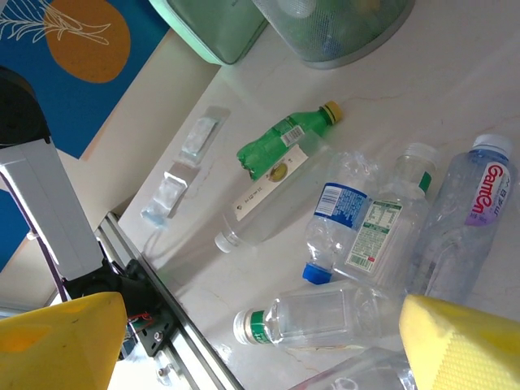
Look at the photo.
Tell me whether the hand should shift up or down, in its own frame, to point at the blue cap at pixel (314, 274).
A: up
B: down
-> B
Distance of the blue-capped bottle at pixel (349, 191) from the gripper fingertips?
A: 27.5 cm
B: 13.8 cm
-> A
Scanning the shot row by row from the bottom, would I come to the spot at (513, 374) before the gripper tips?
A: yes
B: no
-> A
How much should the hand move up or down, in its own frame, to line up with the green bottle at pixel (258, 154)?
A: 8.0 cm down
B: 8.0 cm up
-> A
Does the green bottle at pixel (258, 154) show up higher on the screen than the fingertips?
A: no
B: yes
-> B
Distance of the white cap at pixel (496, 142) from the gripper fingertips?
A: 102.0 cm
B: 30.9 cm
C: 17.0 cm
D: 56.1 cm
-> B
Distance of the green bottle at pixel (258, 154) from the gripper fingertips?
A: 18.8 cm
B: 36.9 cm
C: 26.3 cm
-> B
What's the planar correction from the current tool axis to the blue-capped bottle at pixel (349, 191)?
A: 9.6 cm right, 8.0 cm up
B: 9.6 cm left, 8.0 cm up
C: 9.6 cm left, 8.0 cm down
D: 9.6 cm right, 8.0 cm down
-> D
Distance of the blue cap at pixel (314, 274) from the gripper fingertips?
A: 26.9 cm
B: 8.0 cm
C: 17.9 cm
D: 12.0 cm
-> A
